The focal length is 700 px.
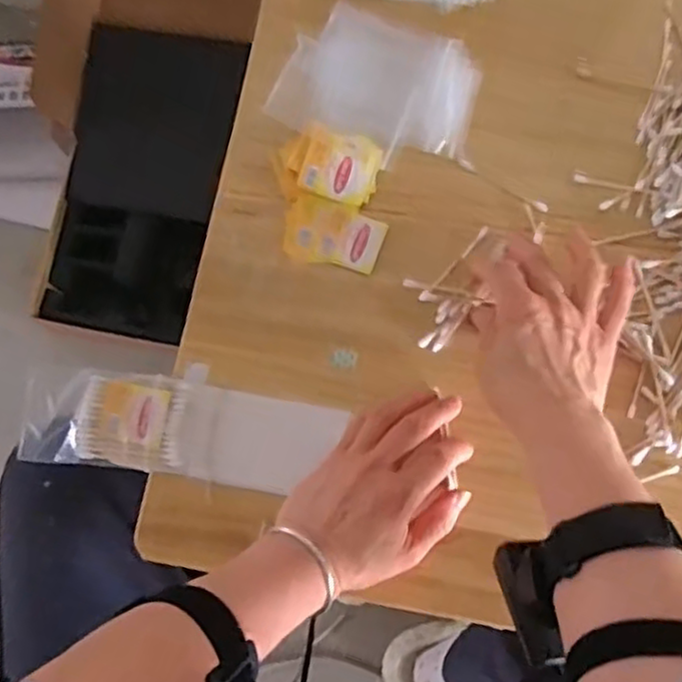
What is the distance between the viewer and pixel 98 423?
0.495 m

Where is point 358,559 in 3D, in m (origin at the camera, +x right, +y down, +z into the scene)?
(0.011, 0.137, 0.419)

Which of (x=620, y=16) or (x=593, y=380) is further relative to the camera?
(x=620, y=16)

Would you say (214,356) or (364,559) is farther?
(214,356)

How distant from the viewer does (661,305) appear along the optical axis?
0.498 meters

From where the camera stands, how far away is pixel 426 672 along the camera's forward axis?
0.854m

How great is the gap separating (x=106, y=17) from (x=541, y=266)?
1087 mm

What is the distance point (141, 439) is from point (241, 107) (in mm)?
272

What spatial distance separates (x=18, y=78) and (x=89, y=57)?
0.282 m

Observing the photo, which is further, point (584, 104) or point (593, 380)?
point (584, 104)

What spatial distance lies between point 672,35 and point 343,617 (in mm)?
799

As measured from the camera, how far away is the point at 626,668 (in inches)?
11.08

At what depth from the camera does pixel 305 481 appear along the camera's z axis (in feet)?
1.533

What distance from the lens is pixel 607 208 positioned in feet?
1.709

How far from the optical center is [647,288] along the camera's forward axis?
0.501m

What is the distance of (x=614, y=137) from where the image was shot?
21.34 inches

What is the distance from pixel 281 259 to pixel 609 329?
239 mm

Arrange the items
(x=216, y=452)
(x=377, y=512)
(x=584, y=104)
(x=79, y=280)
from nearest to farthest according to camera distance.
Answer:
(x=377, y=512) < (x=216, y=452) < (x=584, y=104) < (x=79, y=280)

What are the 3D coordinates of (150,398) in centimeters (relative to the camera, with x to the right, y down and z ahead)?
(-13.2, 4.2, 49.4)

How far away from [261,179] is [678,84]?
1.071ft

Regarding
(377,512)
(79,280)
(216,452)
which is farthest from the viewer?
(79,280)

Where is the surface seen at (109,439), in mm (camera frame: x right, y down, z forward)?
(-162, 71, 493)

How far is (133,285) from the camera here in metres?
1.225
